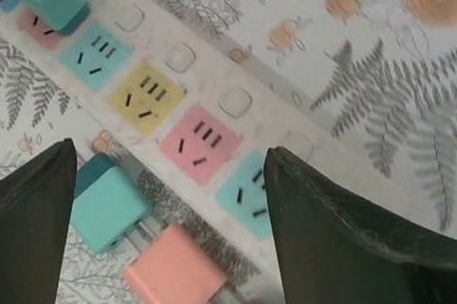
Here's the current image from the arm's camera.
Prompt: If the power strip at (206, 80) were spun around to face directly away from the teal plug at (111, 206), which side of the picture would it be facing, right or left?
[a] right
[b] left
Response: [a]

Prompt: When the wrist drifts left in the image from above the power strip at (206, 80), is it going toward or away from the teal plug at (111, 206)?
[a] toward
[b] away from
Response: [a]

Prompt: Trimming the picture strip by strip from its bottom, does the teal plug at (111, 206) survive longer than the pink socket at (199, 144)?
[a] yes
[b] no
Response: [b]

